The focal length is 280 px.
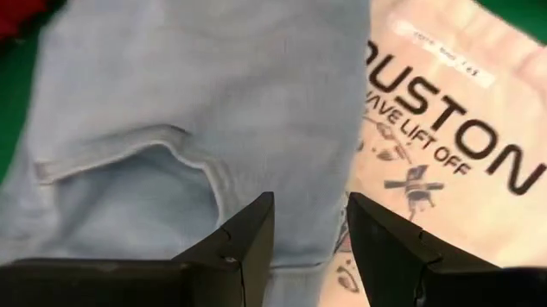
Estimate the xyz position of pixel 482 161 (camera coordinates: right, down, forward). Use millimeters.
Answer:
(150, 6, 196)

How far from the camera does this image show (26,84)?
25.7 cm

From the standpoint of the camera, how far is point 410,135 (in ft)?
0.670

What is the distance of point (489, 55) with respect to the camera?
214 millimetres

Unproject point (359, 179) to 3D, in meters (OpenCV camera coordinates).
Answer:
(0.062, 0.019, 0.200)

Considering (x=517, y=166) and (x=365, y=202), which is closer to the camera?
(x=365, y=202)

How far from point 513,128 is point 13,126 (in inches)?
16.10

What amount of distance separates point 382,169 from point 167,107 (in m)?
0.164

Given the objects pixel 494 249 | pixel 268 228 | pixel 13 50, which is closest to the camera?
pixel 268 228

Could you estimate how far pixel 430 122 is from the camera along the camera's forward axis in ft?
0.673

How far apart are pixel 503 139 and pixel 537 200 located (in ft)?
0.153

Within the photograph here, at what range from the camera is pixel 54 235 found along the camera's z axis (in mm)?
201

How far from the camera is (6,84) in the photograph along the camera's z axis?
0.852 ft

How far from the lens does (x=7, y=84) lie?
0.259 meters

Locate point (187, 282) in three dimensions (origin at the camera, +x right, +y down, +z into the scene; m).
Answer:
(-0.011, 0.017, 0.036)

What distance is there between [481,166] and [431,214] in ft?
0.169

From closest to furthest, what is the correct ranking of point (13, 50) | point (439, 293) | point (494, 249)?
point (439, 293) < point (494, 249) < point (13, 50)

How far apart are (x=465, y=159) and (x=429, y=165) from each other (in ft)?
0.085

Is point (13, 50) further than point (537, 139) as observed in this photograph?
Yes

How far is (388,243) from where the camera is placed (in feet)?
0.228

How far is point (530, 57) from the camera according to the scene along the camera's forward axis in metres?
0.211

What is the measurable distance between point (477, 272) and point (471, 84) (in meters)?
0.218

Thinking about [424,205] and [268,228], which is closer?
[268,228]
